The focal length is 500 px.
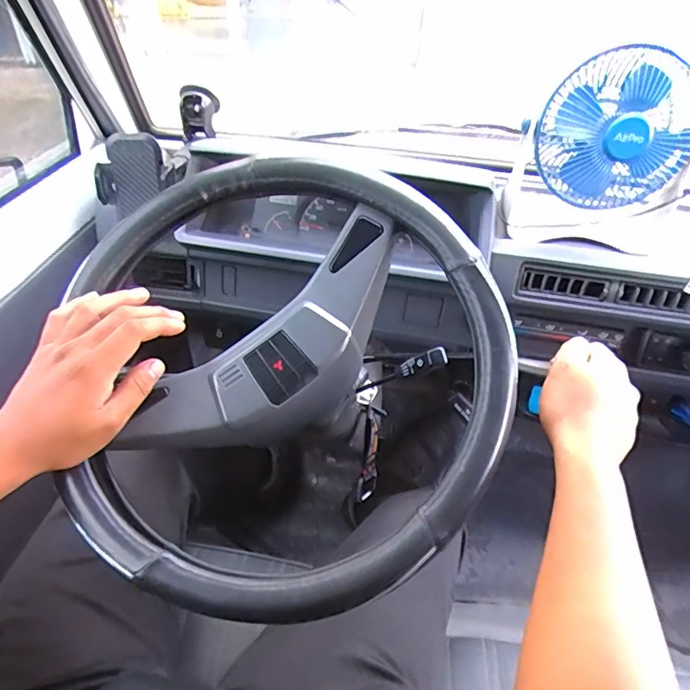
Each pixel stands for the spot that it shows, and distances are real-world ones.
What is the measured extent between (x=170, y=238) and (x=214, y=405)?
11.33 inches

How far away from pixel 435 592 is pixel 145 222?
1.441 ft

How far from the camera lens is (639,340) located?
62.9 centimetres

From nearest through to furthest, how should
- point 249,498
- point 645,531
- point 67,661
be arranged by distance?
point 67,661
point 249,498
point 645,531

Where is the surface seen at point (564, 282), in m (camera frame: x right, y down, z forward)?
(0.254, -0.073, 0.576)

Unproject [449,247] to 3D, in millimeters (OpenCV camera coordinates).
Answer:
(90, -84, 430)

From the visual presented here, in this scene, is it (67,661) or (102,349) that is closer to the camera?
(102,349)

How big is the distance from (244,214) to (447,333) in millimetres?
313

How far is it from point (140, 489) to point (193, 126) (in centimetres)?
47.2

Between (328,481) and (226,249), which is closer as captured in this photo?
(226,249)

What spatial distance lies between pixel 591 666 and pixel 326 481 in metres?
0.826

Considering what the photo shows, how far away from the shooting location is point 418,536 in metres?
0.371

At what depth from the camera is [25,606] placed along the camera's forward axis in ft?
1.451

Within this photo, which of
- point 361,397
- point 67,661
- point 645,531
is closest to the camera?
point 67,661

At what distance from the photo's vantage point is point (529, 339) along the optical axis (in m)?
0.669

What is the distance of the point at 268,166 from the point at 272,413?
0.223 metres

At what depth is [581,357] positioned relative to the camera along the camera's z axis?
1.461ft

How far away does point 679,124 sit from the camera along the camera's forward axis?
564 mm

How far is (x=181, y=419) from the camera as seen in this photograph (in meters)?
0.430

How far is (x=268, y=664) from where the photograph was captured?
465mm

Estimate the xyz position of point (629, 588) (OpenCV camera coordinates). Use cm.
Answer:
(17.6, 15.1, 30.8)

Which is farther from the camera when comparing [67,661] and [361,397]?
[361,397]

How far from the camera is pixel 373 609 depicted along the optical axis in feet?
1.541
